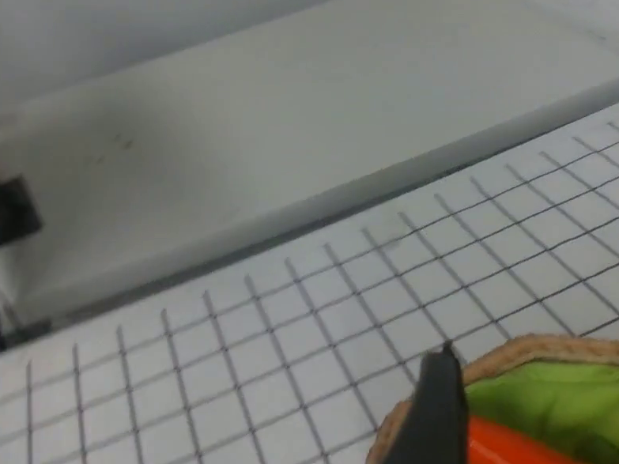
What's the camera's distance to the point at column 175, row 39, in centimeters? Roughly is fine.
Around 114 cm.

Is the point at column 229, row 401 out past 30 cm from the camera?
Yes

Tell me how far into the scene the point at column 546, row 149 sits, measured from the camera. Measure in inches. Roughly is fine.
Close to 28 in.

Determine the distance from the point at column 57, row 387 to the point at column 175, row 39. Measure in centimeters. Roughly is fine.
Roughly 69 cm.

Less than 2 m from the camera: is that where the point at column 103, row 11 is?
Yes

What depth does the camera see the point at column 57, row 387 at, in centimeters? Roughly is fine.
The point at column 57, row 387 sits about 60 cm away.

